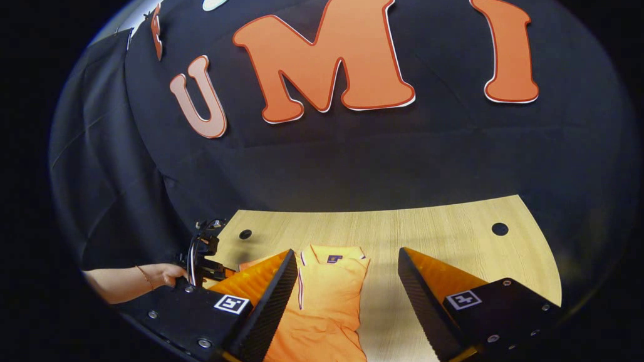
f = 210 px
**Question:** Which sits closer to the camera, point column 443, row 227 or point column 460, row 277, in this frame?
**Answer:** point column 460, row 277

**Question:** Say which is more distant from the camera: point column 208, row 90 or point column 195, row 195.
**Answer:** point column 195, row 195

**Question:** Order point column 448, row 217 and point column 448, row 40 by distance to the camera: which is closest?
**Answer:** point column 448, row 40

